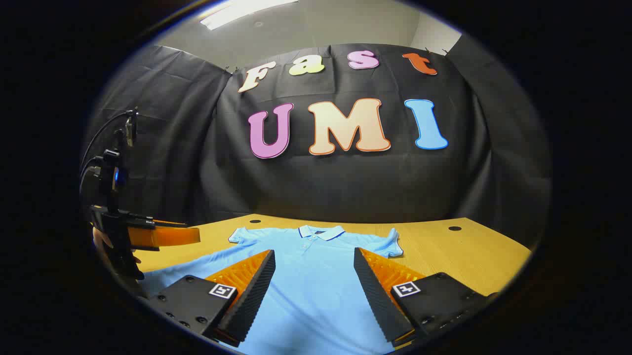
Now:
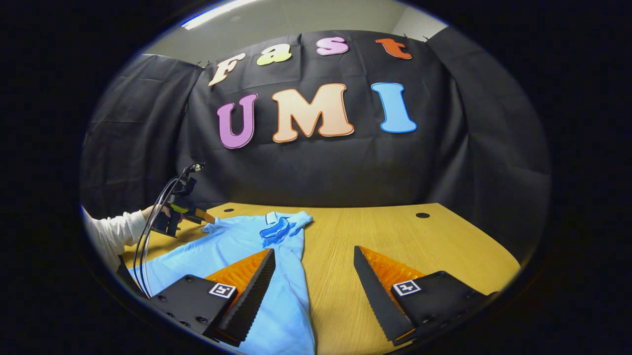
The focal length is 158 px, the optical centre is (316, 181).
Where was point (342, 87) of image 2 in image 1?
[378, 102]
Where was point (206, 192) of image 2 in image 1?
[229, 201]
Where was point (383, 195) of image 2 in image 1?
[416, 211]
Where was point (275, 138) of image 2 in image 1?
[312, 150]
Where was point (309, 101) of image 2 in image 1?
[346, 115]
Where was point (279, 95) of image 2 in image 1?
[315, 107]
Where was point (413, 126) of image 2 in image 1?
[444, 143]
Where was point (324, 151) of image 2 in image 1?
[360, 166]
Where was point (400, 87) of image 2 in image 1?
[430, 103]
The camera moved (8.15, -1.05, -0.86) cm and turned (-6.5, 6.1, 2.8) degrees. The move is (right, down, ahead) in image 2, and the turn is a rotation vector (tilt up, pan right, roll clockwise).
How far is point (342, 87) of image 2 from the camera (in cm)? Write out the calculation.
Same point in image 1: (378, 102)
Lens distortion: too large to triangulate
Depth ~ 58.9 cm
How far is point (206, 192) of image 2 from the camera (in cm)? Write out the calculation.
Same point in image 1: (229, 201)
Lens distortion: too large to triangulate
Depth ~ 80.9 cm
